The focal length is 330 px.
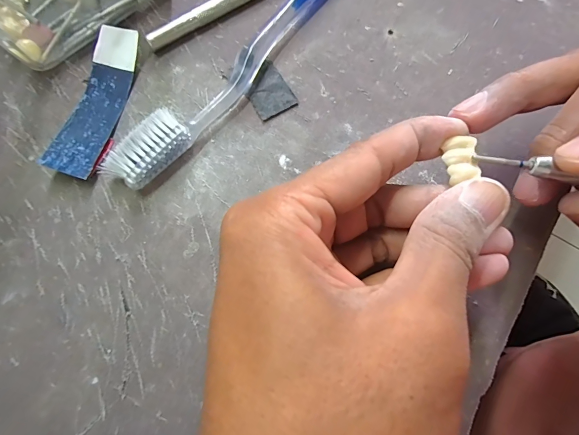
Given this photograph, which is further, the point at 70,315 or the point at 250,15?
the point at 250,15

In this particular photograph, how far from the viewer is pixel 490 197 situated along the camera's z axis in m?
0.096

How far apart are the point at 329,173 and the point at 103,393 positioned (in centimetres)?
12.0

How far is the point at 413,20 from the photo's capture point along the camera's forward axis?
17.4 centimetres

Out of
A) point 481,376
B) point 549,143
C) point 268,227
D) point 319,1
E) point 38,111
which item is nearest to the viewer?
point 268,227

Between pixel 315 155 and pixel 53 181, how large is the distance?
0.120m

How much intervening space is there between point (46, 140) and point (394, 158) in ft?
0.507

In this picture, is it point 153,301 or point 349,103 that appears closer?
point 153,301

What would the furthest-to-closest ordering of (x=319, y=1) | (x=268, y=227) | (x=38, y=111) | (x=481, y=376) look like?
(x=319, y=1) → (x=38, y=111) → (x=481, y=376) → (x=268, y=227)

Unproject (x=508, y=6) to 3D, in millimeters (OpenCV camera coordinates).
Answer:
(120, -116, 179)

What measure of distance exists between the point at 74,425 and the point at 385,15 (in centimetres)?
23.4

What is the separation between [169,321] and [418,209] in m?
0.106

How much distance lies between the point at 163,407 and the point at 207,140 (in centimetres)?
11.3

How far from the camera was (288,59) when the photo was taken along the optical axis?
6.53 inches

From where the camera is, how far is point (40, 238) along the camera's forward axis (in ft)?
0.458

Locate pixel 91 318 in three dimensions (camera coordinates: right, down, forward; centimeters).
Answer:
(-8.0, 4.1, 13.2)

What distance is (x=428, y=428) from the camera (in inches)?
2.39

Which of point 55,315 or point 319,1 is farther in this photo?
point 319,1

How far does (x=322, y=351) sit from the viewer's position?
6.7cm

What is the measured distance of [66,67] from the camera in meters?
0.161

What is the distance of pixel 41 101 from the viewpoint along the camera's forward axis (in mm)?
156

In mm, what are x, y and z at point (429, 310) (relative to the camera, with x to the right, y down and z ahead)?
(30, 20, 71)

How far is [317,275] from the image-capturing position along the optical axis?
3.25 inches
